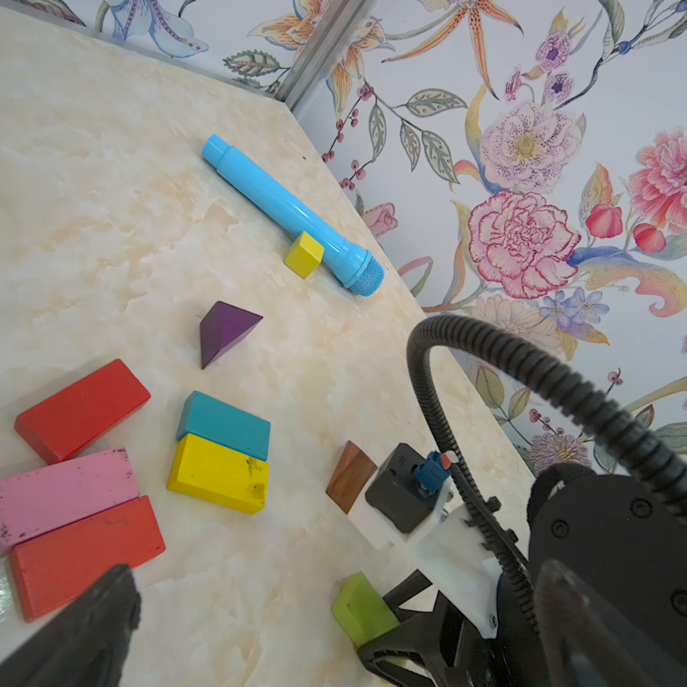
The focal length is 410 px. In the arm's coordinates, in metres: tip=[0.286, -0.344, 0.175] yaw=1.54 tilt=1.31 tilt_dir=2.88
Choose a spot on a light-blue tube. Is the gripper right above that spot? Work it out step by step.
Light-blue tube: at (351, 262)
Spot straight below the gripper: (106, 676)
Offset right in the image ≈ 0.120 m
Offset up in the image ≈ 0.363 m
Image right, in the arm's axes = (cos(yaw), sin(yaw)) = (cos(1.54), sin(1.54)) = (0.031, 1.000)
Image up, in the arm's axes = (-sin(yaw), cos(yaw)) = (-1.000, 0.031)
Move = offset right × image right + offset up × image up = 0.120 × (0.031, 1.000) + 0.363 × (-1.000, 0.031) = (-0.359, 0.131) m
Target = tip + move = (0.286, -0.344) + (-0.359, 0.131) = (-0.073, -0.213) m
Distance to move = √((-0.359)² + 0.131²) = 0.382 m
Lined up (within 0.02 m)? 0.382 ≥ 0.02, so no
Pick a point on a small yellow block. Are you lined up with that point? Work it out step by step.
Small yellow block: at (217, 475)
Spot straight below the gripper: (106, 676)
Offset right in the image ≈ 0.025 m
Offset up in the image ≈ 0.095 m
Image right, in the arm's axes = (cos(yaw), sin(yaw)) = (cos(1.54), sin(1.54)) = (0.031, 1.000)
Image up, in the arm's axes = (-sin(yaw), cos(yaw)) = (-1.000, 0.031)
Move = offset right × image right + offset up × image up = 0.025 × (0.031, 1.000) + 0.095 × (-1.000, 0.031) = (-0.094, 0.028) m
Target = tip + move = (0.286, -0.344) + (-0.094, 0.028) = (0.192, -0.316) m
Distance to move = √((-0.094)² + 0.028²) = 0.098 m
Lined up (within 0.02 m)? 0.098 ≥ 0.02, so no
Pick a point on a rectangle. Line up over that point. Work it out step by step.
Rectangle: at (58, 564)
Spot straight below the gripper: (106, 676)
Offset right in the image ≈ -0.038 m
Offset up in the image ≈ 0.035 m
Image right, in the arm's axes = (cos(yaw), sin(yaw)) = (cos(1.54), sin(1.54)) = (0.031, 1.000)
Image up, in the arm's axes = (-sin(yaw), cos(yaw)) = (-1.000, 0.031)
Move = offset right × image right + offset up × image up = -0.038 × (0.031, 1.000) + 0.035 × (-1.000, 0.031) = (-0.036, -0.037) m
Target = tip + move = (0.286, -0.344) + (-0.036, -0.037) = (0.250, -0.381) m
Distance to move = √((-0.036)² + (-0.037)²) = 0.052 m
Lined up to begin with (within 0.02 m)? 0.052 ≥ 0.02, so no
